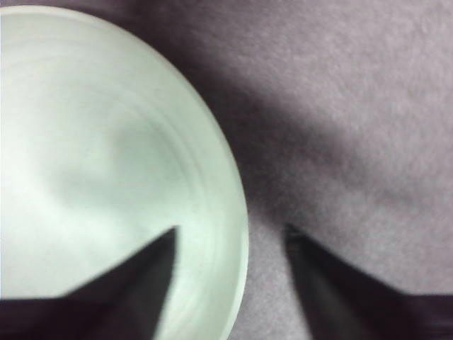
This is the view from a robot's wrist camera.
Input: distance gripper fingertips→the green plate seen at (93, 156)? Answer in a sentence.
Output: Measured at the fingertips, my distance to the green plate seen at (93, 156) is 0.093 meters.
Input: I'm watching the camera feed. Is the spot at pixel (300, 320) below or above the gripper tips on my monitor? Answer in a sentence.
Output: In the image, the spot at pixel (300, 320) is below the gripper tips.
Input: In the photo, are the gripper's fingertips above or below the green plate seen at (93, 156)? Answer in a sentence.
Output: The gripper's fingertips appear below the green plate seen at (93, 156) in the photo.
